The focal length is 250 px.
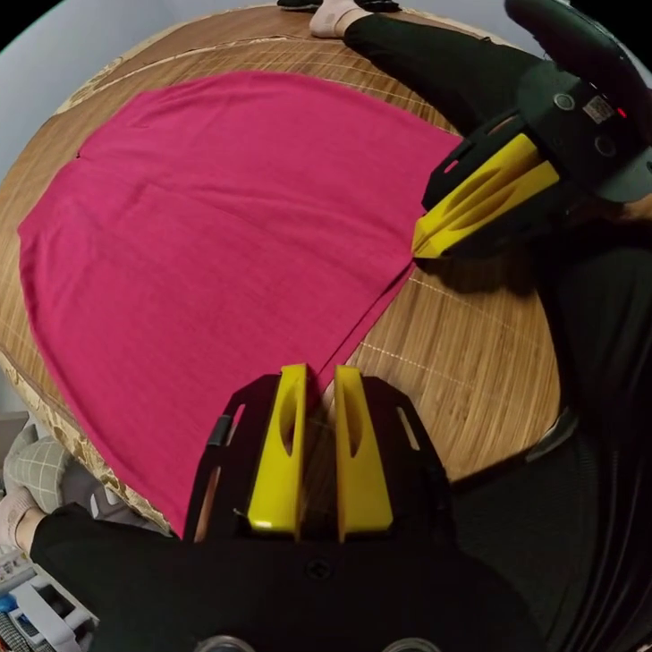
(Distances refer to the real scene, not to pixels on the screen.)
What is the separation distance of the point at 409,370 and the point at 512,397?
0.178 metres

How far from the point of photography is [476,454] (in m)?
0.281

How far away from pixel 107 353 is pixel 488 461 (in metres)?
0.596

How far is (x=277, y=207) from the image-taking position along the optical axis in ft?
1.166

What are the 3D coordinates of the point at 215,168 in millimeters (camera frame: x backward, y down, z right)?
(-375, -281, -186)

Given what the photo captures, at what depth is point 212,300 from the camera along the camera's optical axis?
322mm

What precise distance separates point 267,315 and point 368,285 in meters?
0.135

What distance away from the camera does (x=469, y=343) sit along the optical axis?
31.5cm

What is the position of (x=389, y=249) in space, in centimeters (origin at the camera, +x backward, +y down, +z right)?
(-33.9, -10.6, 8.7)

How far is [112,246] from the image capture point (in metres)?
0.350

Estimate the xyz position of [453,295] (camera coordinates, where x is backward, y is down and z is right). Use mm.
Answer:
(-328, -47, 176)

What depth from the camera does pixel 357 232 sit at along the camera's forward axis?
345mm

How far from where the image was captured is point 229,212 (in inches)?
14.01

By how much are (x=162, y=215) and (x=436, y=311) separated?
17.87 inches

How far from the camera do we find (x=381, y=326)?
0.315m

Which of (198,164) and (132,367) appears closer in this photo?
(132,367)

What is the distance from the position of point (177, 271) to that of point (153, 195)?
7.52 inches

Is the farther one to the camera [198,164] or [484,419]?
[198,164]

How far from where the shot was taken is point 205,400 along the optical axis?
29.0 centimetres

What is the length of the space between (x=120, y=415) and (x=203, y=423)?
0.148m
